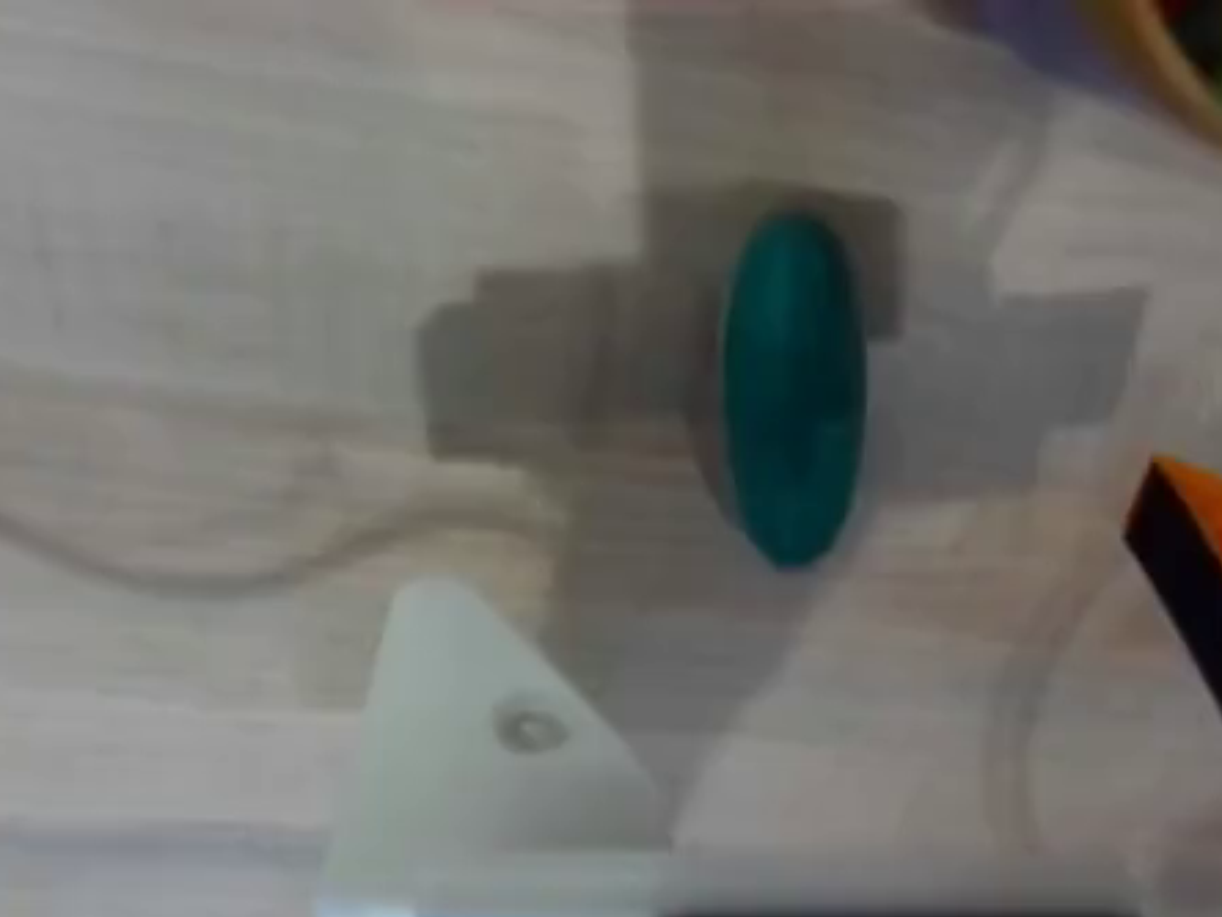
Q1. How far is the dark green vegetable from me, looking through this camera?
A1. 230 mm

Q2. Could you tell me the width of the dark green vegetable?
A2. 34 mm

Q3. Before I go further, how long is the dark green vegetable?
A3. 85 mm

